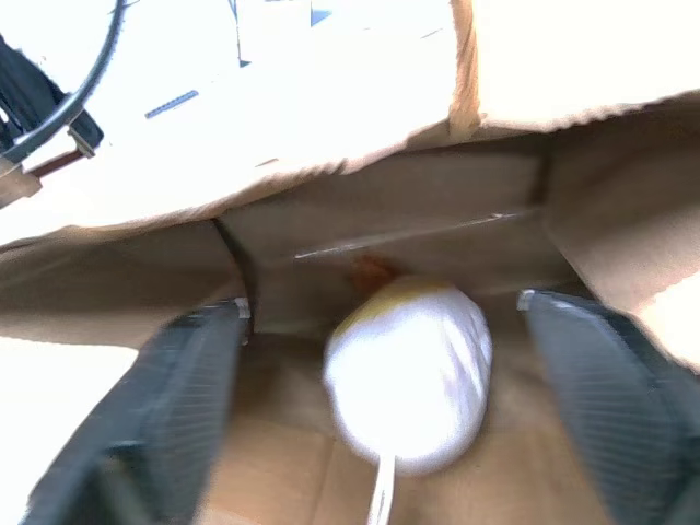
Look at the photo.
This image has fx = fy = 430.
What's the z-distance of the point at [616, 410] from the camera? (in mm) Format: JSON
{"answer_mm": 69}
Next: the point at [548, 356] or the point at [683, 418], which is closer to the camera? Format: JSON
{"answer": "point at [683, 418]"}
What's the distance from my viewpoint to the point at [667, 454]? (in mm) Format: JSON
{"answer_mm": 60}
